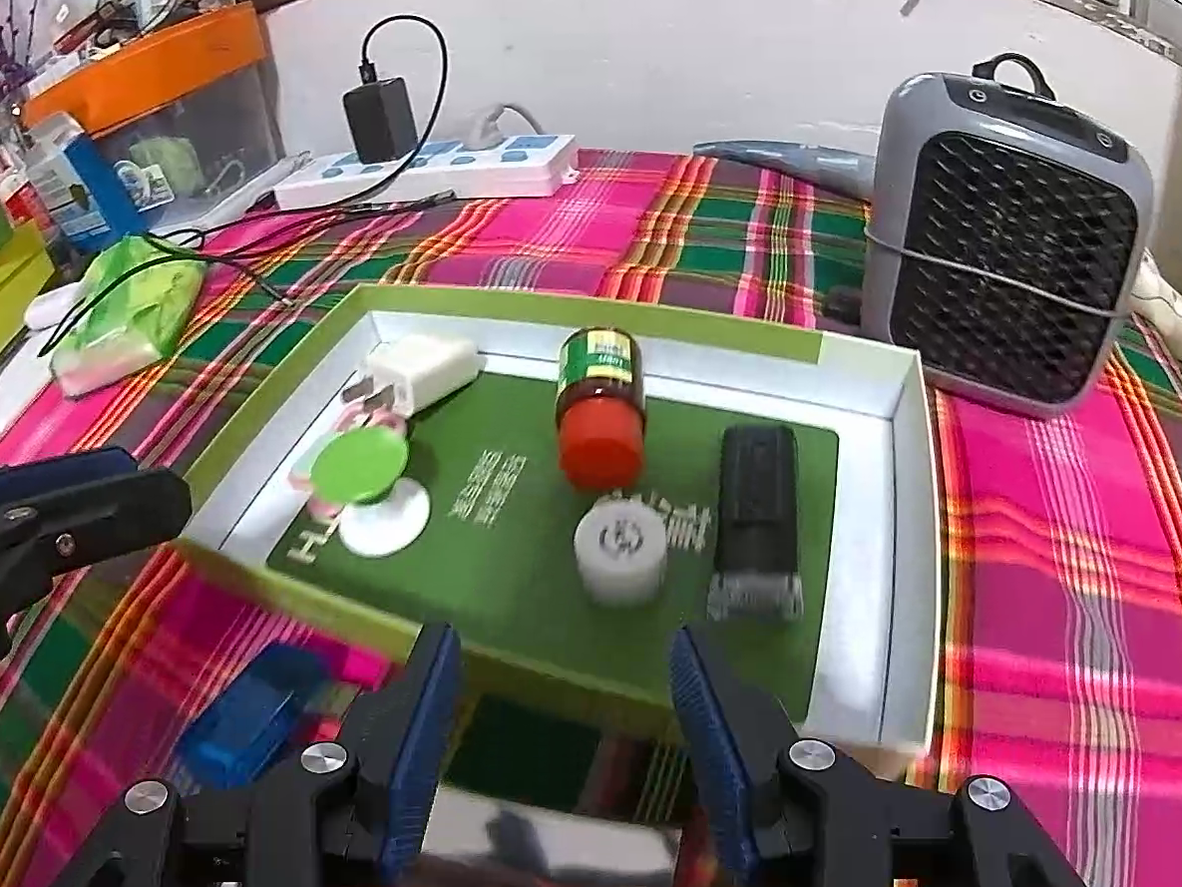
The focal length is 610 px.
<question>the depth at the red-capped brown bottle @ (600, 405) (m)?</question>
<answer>About 0.194 meters</answer>
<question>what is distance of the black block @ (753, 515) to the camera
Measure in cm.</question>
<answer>About 16.9 centimeters</answer>
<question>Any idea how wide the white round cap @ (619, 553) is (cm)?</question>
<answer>About 2.6 centimeters</answer>
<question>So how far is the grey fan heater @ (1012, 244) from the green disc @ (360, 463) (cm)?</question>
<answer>About 24.0 centimeters</answer>
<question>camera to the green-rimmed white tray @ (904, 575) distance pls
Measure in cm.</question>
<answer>About 16.4 centimeters</answer>
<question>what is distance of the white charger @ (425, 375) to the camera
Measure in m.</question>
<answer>About 0.225 meters</answer>
